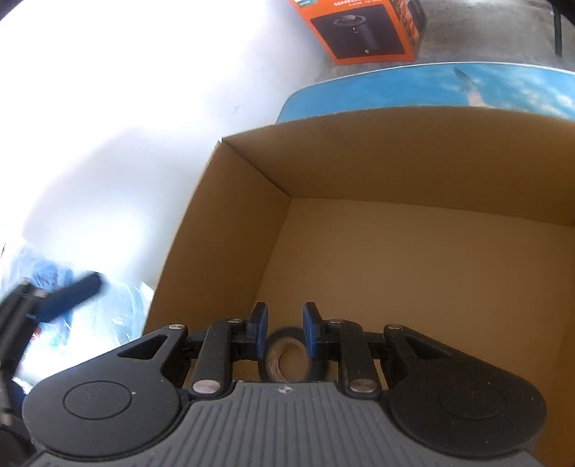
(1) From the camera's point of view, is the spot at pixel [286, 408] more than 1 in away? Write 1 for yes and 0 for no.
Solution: 1
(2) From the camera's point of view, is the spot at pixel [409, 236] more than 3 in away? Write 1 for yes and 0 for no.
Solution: 1
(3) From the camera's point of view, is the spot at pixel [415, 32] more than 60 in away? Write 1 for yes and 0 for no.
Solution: 0
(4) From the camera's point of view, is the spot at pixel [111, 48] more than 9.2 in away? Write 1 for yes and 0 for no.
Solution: 1
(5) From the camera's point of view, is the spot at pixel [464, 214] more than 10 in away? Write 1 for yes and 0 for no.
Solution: 0
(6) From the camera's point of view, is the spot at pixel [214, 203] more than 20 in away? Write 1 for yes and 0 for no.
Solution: 0
